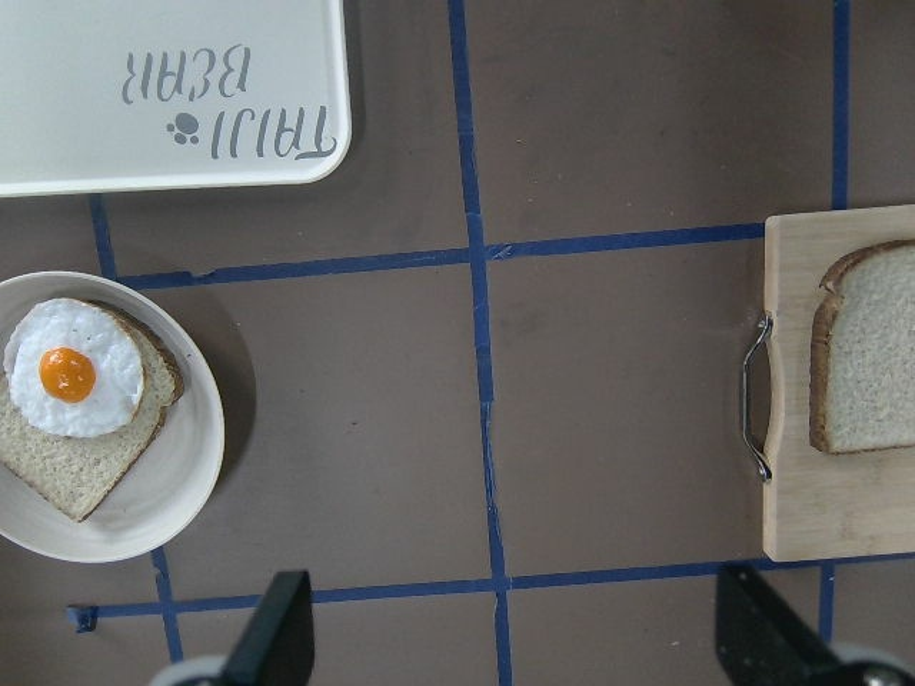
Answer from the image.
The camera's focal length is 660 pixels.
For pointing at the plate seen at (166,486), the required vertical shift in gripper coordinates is down.
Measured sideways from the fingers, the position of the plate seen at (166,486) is 21.8 cm to the left.
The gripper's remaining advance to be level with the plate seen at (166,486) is 29.6 cm.
